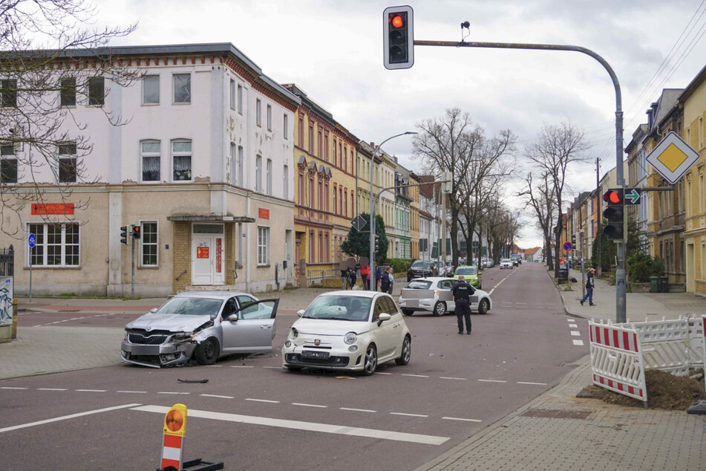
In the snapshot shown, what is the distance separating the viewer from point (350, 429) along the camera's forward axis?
29.4 ft

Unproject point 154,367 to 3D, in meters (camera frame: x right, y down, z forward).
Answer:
(-3.80, 2.51, 14.64)

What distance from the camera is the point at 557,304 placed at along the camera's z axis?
37.4m

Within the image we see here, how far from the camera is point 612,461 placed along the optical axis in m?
7.23

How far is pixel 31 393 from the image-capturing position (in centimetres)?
1146

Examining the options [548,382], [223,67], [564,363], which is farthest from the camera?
[223,67]

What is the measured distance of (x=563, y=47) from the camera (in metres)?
13.1

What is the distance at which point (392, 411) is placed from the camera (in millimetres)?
10227

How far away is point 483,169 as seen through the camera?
227 ft

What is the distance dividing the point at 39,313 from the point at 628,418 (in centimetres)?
2444

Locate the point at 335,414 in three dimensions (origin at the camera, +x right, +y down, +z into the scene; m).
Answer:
(-0.22, 2.30, 9.85)

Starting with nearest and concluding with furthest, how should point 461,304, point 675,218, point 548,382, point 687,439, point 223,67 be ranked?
point 687,439
point 548,382
point 461,304
point 223,67
point 675,218

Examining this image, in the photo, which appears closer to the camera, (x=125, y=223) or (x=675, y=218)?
(x=125, y=223)

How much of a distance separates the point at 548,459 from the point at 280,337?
14.7 meters

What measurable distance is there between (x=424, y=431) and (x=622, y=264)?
7.35 meters

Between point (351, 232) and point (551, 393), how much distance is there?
4474 centimetres

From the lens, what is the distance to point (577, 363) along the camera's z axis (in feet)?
52.3

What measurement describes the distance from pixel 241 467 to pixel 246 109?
109 ft

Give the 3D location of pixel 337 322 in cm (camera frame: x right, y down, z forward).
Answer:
(-29, 159, 1403)

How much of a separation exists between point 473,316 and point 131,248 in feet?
52.6

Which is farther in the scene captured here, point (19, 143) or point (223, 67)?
point (223, 67)

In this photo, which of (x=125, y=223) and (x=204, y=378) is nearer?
(x=204, y=378)

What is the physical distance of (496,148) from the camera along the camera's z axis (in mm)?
69062
